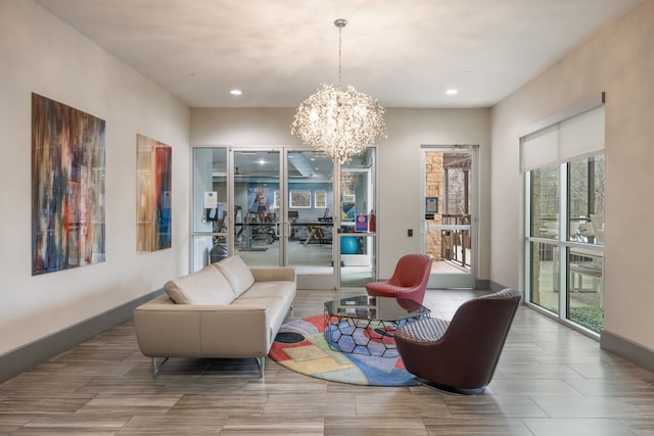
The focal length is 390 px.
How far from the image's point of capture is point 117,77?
4711 millimetres

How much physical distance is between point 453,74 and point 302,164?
301cm

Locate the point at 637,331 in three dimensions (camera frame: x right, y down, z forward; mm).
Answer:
(2787, 1019, 3498)

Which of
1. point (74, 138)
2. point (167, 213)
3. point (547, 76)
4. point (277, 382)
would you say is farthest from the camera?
point (167, 213)

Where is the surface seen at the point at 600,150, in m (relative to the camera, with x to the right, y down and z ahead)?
(2.85, -0.70, 4.06)

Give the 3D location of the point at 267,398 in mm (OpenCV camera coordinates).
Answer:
(-438, 1326, 2854)

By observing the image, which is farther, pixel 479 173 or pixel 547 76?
pixel 479 173

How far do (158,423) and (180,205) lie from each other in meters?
4.55

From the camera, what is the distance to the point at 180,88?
5.87 metres

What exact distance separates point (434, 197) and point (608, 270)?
132 inches

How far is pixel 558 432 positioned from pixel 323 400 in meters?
1.52

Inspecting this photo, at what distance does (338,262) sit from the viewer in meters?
7.00

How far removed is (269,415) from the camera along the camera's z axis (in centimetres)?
262

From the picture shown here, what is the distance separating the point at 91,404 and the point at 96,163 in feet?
8.42

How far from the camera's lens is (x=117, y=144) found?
15.3 ft

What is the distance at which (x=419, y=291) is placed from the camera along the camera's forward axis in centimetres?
480

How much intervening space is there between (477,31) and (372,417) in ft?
12.2

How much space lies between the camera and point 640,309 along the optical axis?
3.46 meters

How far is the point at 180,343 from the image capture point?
308 cm

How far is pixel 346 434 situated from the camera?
2.40m

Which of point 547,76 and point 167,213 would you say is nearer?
point 547,76

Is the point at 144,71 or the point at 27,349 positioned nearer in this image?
the point at 27,349

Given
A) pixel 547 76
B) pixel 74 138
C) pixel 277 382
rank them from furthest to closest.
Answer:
pixel 547 76 → pixel 74 138 → pixel 277 382
